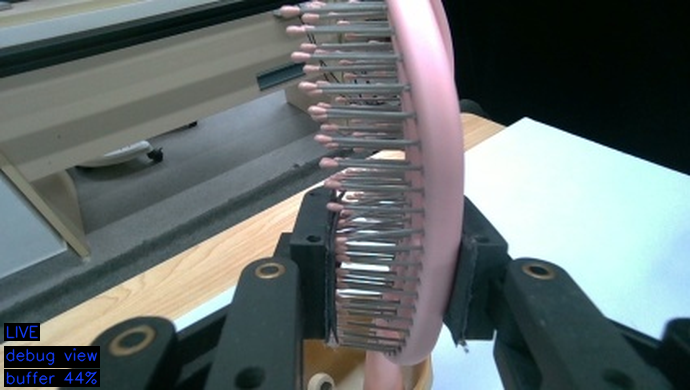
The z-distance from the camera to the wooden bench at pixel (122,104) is 110.7 centimetres.
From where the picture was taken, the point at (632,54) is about 90.5 centimetres away.
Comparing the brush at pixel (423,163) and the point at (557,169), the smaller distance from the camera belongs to the brush at pixel (423,163).
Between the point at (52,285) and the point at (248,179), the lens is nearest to the point at (52,285).
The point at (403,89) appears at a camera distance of 7.4 centimetres.
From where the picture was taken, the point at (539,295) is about 6.4 centimetres away.
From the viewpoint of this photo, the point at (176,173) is 160.9 centimetres away.
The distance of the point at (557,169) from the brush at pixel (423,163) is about 37.6 centimetres.
